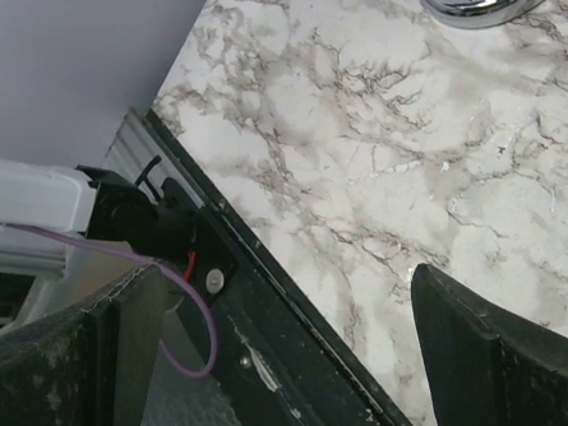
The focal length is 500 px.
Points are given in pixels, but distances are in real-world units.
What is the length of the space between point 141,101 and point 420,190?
1.811 ft

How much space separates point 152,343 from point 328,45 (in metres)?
0.458

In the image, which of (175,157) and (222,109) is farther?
(175,157)

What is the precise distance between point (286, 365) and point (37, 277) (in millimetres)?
604

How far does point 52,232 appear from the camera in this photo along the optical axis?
0.508m

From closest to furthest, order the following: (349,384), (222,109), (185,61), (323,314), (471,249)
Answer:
(471,249), (349,384), (323,314), (222,109), (185,61)

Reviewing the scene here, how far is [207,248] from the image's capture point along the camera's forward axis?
1.959 ft

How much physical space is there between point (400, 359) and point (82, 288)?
1.889ft

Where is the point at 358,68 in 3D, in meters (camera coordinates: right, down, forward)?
(0.074, -0.145, 0.497)

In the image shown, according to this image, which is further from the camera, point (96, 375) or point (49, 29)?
point (49, 29)

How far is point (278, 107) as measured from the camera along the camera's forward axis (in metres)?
0.569

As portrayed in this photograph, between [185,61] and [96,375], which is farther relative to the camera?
[185,61]

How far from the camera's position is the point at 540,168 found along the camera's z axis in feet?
1.166

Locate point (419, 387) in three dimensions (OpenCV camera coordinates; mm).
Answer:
(106, 137, 388)

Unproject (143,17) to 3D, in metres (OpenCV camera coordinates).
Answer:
(-0.207, -0.289, 0.742)

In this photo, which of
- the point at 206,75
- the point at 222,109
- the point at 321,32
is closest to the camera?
the point at 321,32

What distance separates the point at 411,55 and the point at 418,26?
2.9 cm

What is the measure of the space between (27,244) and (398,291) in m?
0.654

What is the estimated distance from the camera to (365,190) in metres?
0.462

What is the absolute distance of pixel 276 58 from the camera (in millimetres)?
590

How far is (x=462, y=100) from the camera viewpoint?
0.410 meters

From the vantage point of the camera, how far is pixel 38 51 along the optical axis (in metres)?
0.700

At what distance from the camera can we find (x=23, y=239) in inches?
32.38
